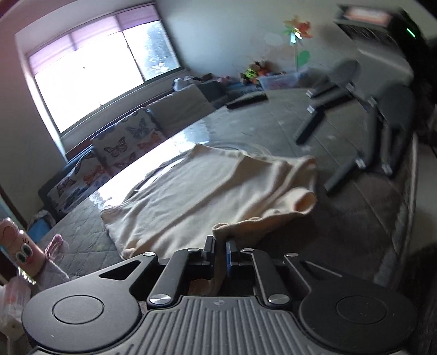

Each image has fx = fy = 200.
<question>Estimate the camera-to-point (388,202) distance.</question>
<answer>~0.6 feet.</answer>
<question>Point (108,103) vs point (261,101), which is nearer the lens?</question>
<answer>Point (261,101).</answer>
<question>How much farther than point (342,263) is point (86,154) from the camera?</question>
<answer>~4.4 feet.</answer>
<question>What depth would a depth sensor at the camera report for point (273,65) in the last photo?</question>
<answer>~5.6 feet.</answer>
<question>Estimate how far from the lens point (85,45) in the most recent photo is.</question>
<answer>~5.7 feet.</answer>
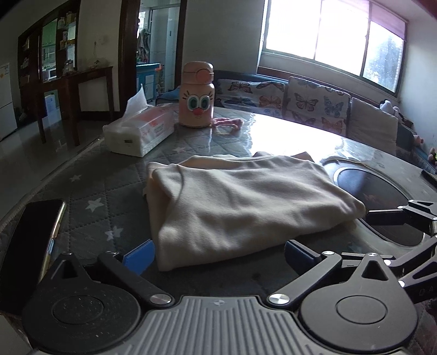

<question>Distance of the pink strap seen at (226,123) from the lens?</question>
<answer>~1.5 feet.</answer>
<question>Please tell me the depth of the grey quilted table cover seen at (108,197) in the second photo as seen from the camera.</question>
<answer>~0.8 feet.</answer>
